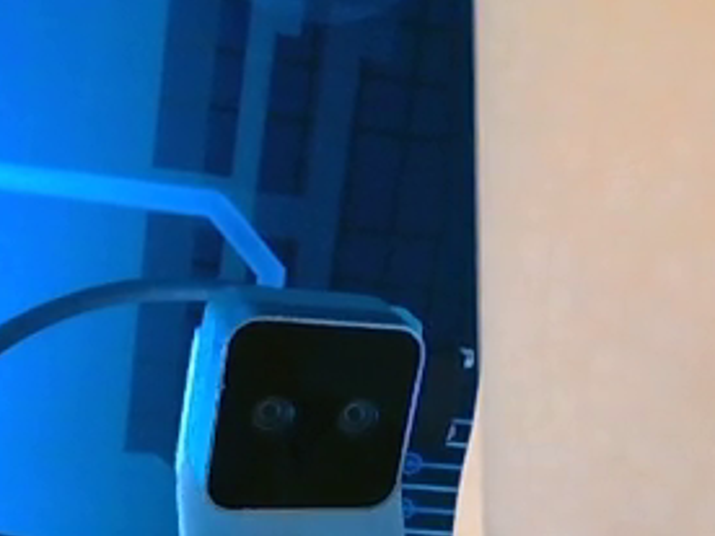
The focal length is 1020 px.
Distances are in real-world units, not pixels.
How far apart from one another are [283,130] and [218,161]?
48 millimetres

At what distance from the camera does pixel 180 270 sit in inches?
28.17

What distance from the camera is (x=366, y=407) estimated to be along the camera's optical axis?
216mm

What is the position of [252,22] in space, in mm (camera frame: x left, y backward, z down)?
(68, -688, -163)

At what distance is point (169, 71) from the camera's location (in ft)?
2.26

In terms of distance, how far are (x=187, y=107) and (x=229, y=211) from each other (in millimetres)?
74

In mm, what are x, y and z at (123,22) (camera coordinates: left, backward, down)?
(149, -678, -158)

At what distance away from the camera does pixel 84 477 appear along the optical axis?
72.8 cm

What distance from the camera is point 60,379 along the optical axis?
28.03 inches

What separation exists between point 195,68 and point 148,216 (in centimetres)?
10.3

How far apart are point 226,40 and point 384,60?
105 millimetres

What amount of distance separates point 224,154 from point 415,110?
5.25 inches

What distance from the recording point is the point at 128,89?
0.69m

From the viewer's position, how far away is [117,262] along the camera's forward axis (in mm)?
708

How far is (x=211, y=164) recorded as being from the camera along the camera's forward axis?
27.70 inches

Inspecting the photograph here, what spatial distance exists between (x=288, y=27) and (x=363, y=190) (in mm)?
120

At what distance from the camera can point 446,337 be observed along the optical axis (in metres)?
0.74

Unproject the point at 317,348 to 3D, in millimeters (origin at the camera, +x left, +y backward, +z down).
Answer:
(8, -210, 16)
